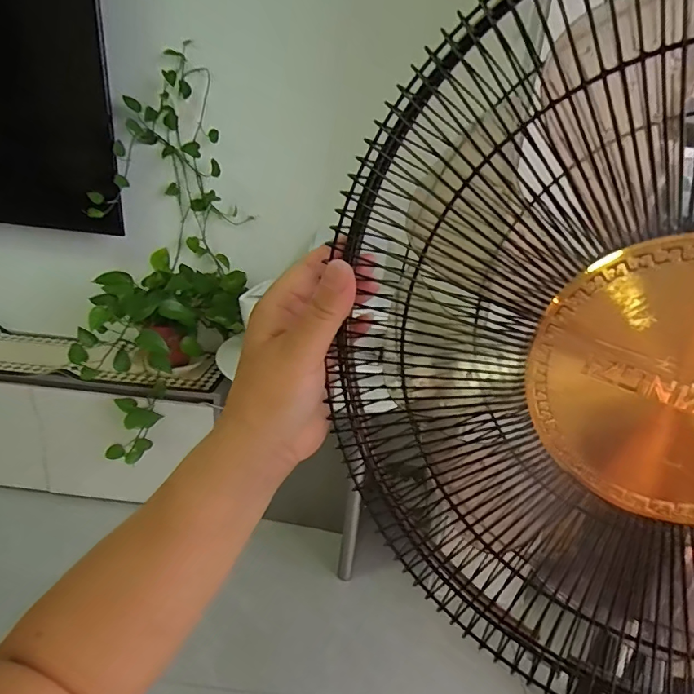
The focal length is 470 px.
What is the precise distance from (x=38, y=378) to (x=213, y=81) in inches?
36.23

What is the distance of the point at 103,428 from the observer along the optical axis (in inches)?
59.33

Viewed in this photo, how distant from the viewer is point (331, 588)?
1.16 m

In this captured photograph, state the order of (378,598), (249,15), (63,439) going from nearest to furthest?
(378,598), (249,15), (63,439)

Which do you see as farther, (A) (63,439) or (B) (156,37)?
(A) (63,439)

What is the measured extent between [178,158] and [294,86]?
0.42m

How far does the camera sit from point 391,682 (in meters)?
1.01

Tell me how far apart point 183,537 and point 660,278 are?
24.7 cm

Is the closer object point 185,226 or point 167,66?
point 167,66

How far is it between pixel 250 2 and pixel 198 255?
656 mm

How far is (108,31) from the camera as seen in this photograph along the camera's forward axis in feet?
3.68

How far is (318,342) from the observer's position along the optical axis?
23.4 cm

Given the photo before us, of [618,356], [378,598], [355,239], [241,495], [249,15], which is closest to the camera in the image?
[618,356]

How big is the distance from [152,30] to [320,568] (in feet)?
4.45

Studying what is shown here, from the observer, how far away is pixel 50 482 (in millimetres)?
1561

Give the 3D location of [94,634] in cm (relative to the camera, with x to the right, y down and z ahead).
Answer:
(-13.5, 15.5, 25.0)

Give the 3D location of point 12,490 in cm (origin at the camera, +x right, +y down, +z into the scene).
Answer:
(-105.9, 45.8, 151.0)

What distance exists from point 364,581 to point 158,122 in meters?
1.29

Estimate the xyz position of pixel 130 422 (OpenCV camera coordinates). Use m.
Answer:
(-0.561, 0.197, 1.232)

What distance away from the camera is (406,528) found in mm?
287

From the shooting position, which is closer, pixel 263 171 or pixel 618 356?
pixel 618 356

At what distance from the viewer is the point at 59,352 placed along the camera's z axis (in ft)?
5.21

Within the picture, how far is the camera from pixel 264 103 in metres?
1.38
